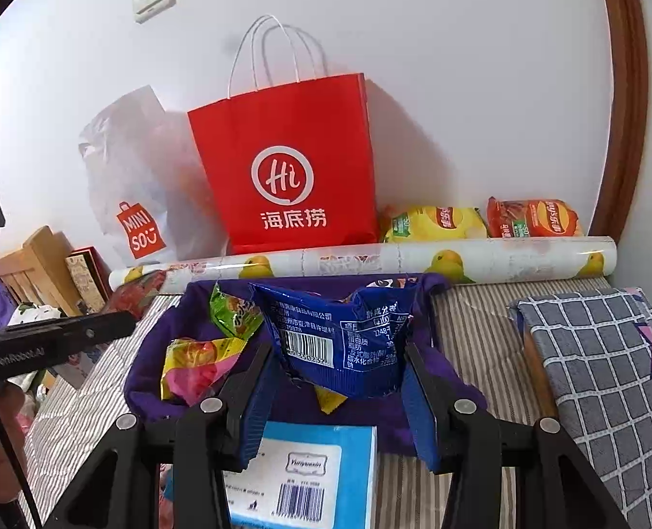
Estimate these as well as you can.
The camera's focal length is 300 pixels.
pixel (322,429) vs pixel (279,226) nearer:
Pixel (322,429).
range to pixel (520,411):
8 inches.
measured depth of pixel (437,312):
14 inches.
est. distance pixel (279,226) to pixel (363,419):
11 inches.
